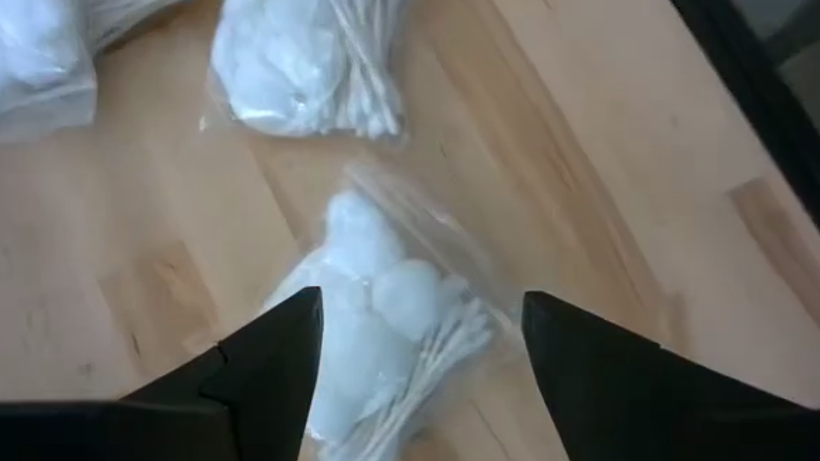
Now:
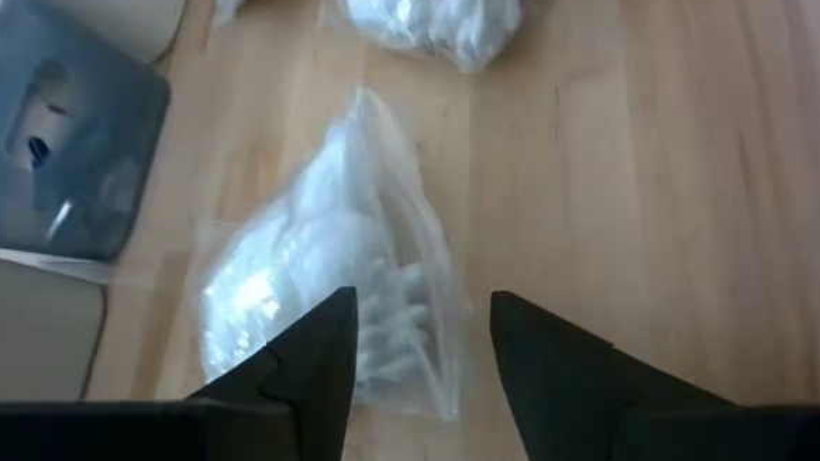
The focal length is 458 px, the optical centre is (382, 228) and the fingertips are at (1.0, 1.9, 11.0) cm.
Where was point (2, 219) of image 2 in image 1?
out of view
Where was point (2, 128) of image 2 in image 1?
out of view
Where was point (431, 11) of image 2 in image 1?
[340, 107]
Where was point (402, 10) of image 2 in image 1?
[308, 107]
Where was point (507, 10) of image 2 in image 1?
[396, 104]
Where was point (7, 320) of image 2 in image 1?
out of view
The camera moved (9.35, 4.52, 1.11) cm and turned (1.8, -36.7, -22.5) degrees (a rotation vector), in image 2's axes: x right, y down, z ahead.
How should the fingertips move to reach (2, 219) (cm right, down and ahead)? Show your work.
In image 1: out of view, so can't triangulate
Depth by eye ≈ 22.0 cm
Right of the camera ≈ -18.6 cm
Down from the camera ≈ -0.4 cm
From the fingertips = (right, down, depth) − fingertips = (-18.6, -0.4, 22.0) − (1.0, 1.9, 11.0) = (-19.6, -2.3, 11.0) cm
Between the fingers? no
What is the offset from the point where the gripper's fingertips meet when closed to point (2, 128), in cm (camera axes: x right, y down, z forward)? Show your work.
In image 1: out of view, so can't triangulate
Depth by eye ≈ 21.6 cm
Right of the camera ≈ -18.2 cm
Down from the camera ≈ -4.7 cm
From the fingertips = (right, down, depth) − fingertips = (-18.2, -4.7, 21.6) − (1.0, 1.9, 11.0) = (-19.2, -6.6, 10.6) cm
Between the fingers? no
